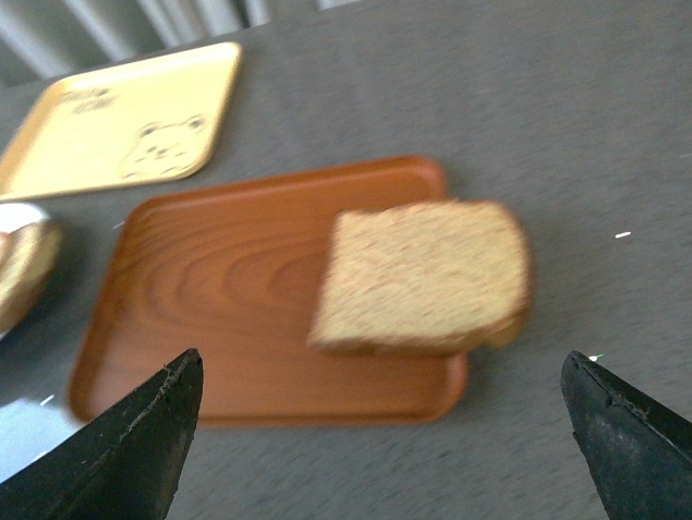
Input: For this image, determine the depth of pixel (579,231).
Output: Looks like 31.1 centimetres.
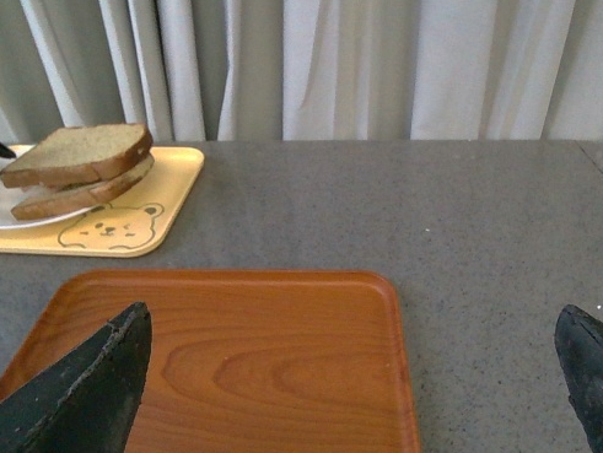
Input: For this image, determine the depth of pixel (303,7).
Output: Looks like 57.9 centimetres.
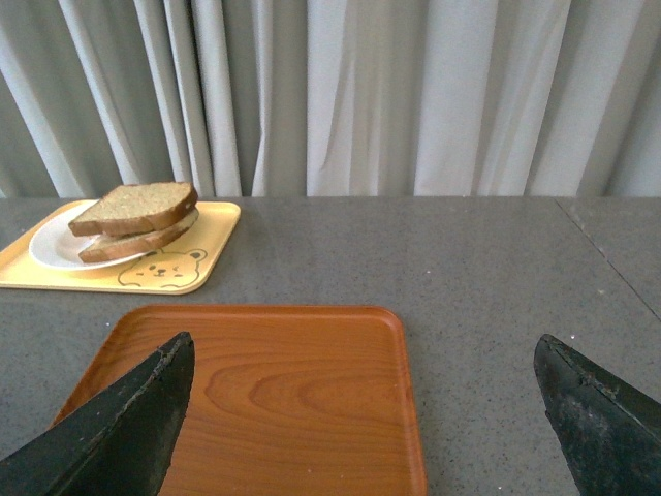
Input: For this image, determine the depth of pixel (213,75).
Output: Looks like 59.9 centimetres.
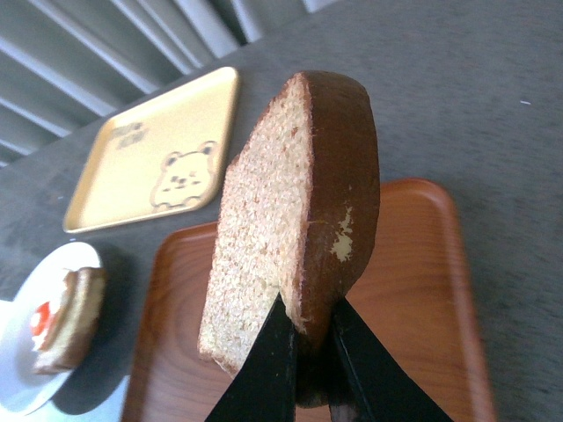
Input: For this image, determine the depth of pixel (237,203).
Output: Looks like 17.0 centimetres.
